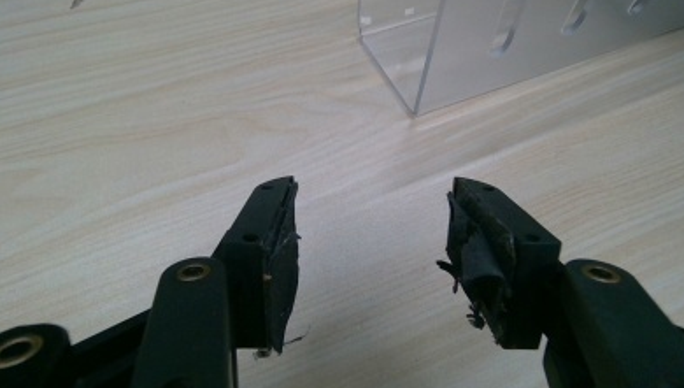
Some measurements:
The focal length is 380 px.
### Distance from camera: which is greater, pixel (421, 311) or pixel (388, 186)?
Pixel (388, 186).

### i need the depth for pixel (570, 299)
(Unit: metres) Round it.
0.07 m.

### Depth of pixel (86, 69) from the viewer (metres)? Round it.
0.20 m.

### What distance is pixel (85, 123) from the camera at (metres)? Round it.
0.19 m.

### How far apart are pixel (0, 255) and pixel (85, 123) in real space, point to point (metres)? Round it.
0.07 m.

